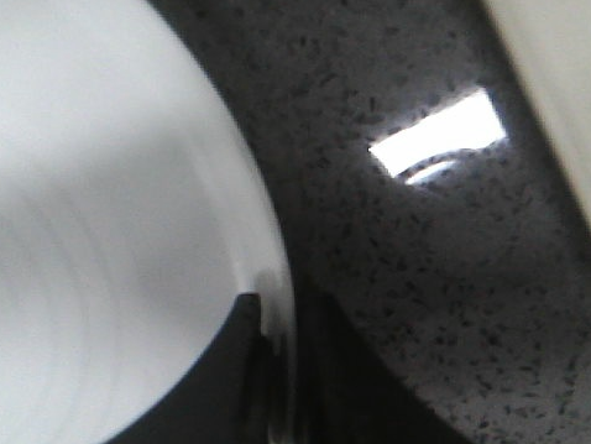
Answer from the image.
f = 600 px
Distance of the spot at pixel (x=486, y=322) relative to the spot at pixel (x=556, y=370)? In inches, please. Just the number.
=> 0.7
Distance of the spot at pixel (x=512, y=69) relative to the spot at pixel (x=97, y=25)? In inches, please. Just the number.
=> 3.1
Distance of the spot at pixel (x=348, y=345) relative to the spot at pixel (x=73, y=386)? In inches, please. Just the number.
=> 2.7
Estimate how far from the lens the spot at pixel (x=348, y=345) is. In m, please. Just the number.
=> 0.099
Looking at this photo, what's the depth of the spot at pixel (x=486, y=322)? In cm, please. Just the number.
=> 12.8
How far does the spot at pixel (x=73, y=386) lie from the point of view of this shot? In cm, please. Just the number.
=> 13.5
